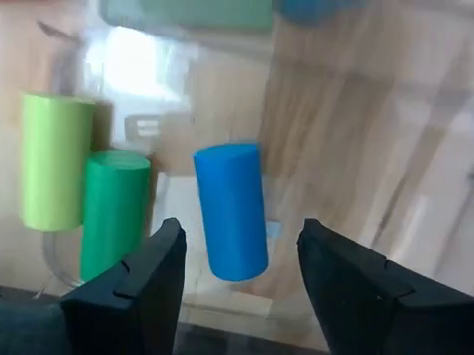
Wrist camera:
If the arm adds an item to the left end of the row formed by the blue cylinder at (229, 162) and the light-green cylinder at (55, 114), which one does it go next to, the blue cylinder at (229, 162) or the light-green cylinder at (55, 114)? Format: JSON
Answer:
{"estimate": "the light-green cylinder"}
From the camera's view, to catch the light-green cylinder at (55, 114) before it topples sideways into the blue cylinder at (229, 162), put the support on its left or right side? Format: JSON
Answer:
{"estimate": "right"}
